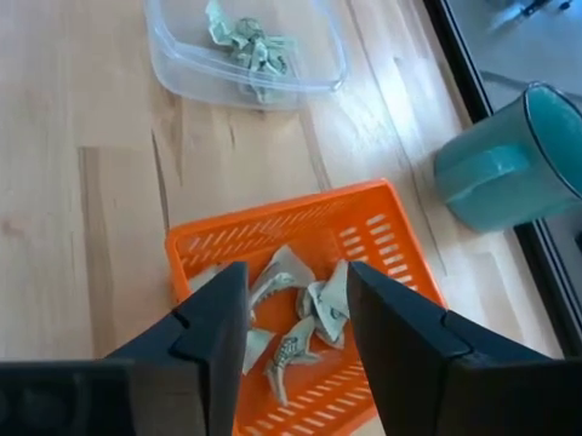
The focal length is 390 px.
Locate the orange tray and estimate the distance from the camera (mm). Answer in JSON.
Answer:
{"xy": [370, 224], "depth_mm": 266}

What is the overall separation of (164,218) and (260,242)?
58 millimetres

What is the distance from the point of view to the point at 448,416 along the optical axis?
64 mm

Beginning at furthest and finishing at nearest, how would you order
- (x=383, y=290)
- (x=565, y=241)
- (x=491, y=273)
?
(x=565, y=241), (x=491, y=273), (x=383, y=290)

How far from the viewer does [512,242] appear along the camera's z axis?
0.409 metres

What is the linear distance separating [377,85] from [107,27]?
0.245 meters

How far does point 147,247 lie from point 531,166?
0.923 feet

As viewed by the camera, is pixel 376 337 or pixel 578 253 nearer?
pixel 376 337

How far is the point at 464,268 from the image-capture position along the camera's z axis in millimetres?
357

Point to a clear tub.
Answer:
[175,67]

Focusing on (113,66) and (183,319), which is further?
(113,66)

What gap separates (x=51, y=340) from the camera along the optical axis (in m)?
0.180

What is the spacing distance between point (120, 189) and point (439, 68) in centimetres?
39.1

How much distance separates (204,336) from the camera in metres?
0.064

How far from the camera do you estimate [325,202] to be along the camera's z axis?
9.04 inches

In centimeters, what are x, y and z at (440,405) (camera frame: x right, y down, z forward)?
(2.5, 3.1, 6.6)

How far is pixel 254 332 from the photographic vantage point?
22.5cm

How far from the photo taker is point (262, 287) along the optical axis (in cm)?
23.0

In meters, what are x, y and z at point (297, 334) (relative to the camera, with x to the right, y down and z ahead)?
(0.004, 0.069, 0.234)
